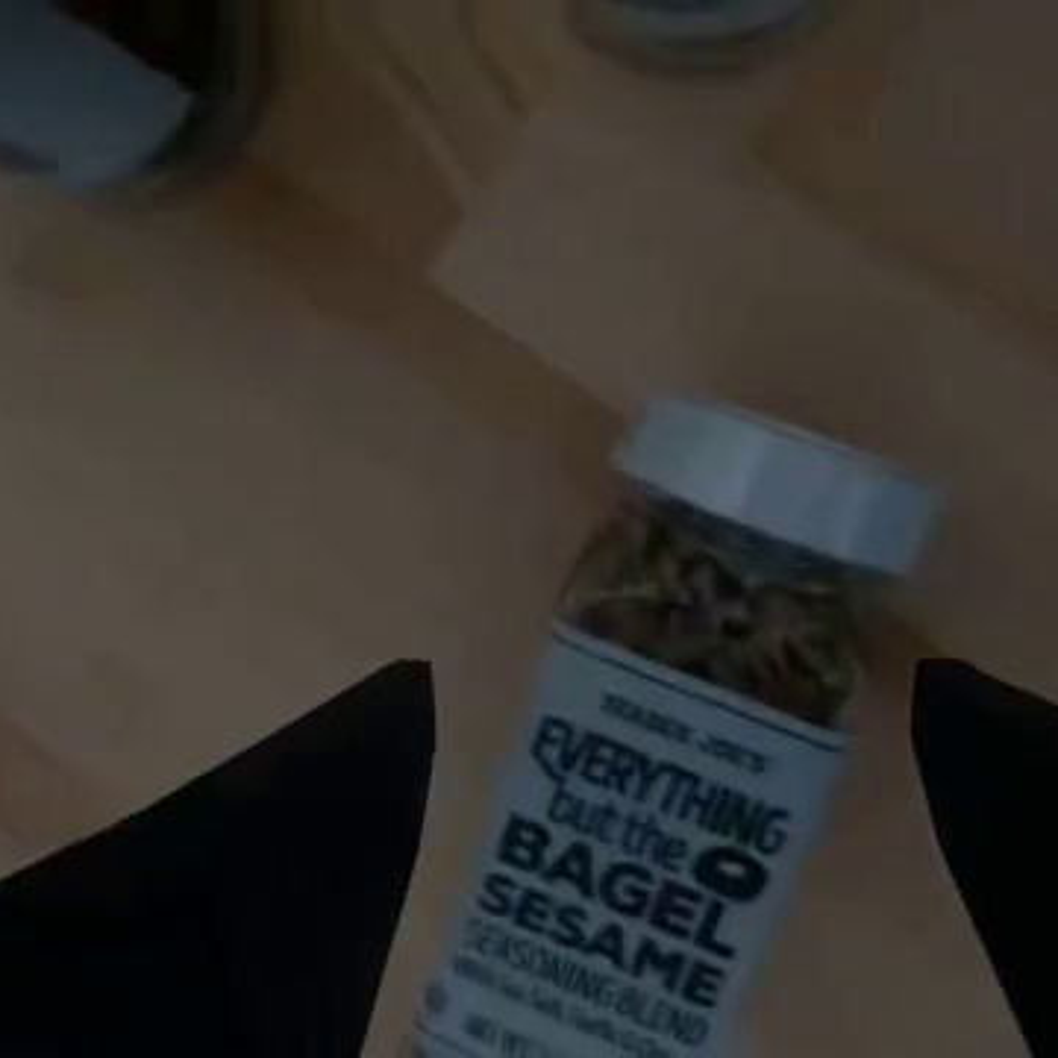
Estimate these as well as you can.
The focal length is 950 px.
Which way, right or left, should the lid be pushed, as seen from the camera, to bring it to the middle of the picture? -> left
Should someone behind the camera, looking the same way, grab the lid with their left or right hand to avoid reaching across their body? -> right
